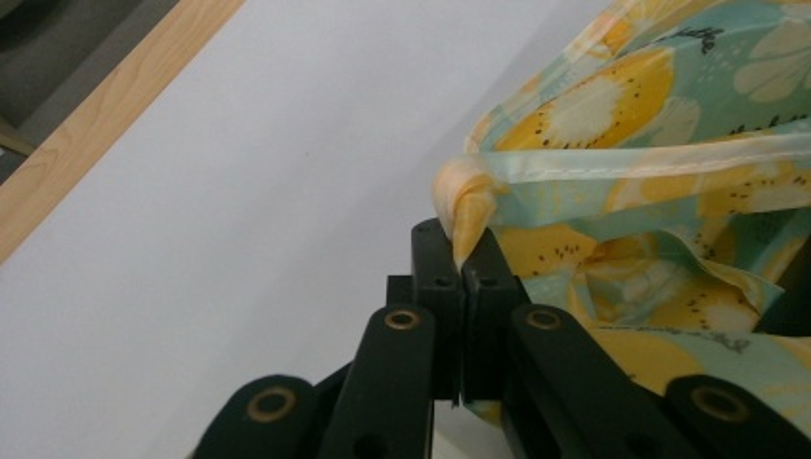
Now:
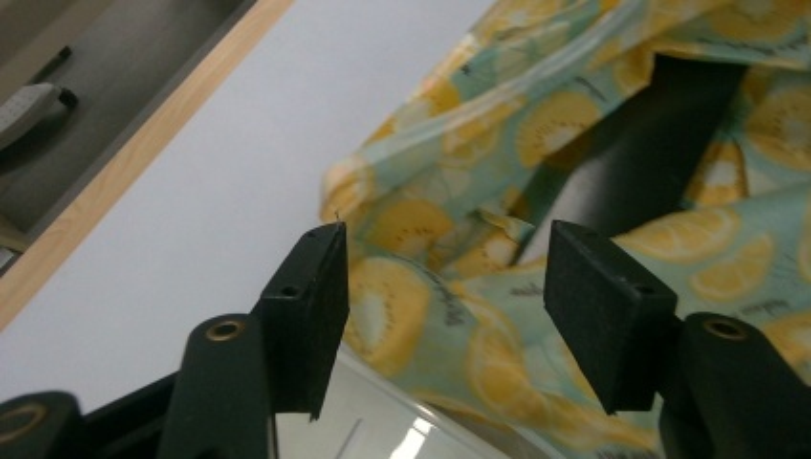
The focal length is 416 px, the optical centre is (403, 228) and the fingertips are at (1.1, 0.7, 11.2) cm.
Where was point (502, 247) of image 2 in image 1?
[736, 317]
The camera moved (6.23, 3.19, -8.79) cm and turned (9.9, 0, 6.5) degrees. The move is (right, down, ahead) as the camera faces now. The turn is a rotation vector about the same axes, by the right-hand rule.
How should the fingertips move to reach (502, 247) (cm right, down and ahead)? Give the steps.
In image 1: (736, 317)
Lens distortion: small
Corrected for the turn = (736, 317) rotated by (-9.9, 0, -6.5) degrees = (764, 355)
Parallax in x = 764 - 502 = 262 px
Pixels from centre = 764 - 403 = 361 px
Depth = (focal length * move right - pixels from centre * move ahead) / parallax = (416 * 6.23 - 361 * (-8.79)) / 262 = (2591.68 - (-3173.19)) / 262 = 5764.87 / 262 = 22.0 cm
Right of the camera = (x - centre x) * depth / focal length = (502 - 403) * 22.0 / 416 = 5.2 cm
Down from the camera = (y - centre y) * depth / focal length = (247 - 228) * 22.0 / 416 = 1.0 cm
Offset = (right, down, depth) - fingertips = (5.2, 1.0, 22.0) - (1.1, 0.7, 11.2) = (4.1, 0.3, 10.8) cm
Would closing now pinch that exact spot? no
